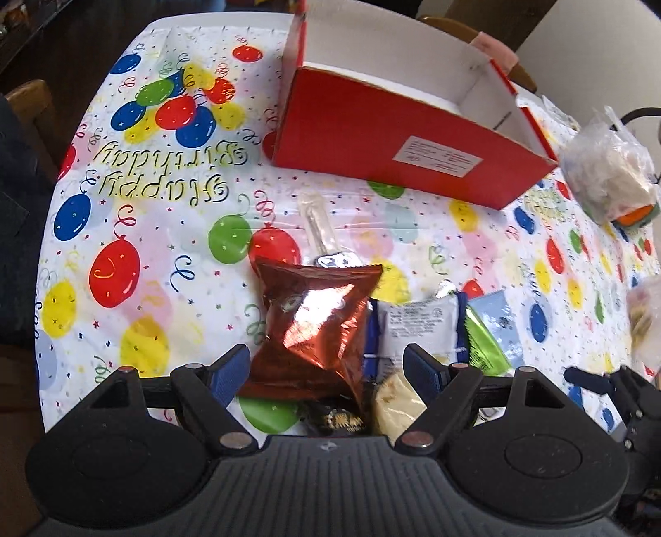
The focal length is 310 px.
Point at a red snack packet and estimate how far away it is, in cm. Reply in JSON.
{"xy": [310, 351], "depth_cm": 17.0}
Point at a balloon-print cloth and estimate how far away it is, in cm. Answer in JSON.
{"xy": [170, 196], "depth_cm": 22.8}
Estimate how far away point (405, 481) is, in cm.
4.7
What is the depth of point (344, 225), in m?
0.265
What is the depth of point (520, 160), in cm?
24.3
